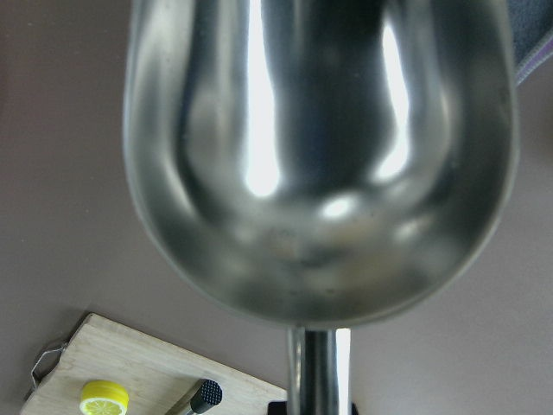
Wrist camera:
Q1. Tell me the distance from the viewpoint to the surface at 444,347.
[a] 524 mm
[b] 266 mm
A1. [a] 524 mm

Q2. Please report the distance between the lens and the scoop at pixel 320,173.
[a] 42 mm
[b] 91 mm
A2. [b] 91 mm

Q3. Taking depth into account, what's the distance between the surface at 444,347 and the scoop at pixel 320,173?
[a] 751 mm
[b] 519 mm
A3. [b] 519 mm

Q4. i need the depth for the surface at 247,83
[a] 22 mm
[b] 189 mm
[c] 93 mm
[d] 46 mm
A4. [c] 93 mm

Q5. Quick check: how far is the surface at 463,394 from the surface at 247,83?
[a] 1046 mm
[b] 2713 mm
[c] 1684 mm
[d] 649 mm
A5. [d] 649 mm

